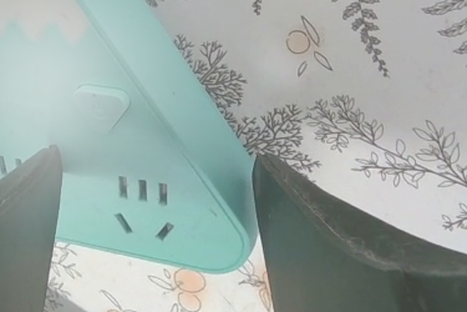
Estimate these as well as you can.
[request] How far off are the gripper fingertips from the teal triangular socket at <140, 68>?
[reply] 32 mm.
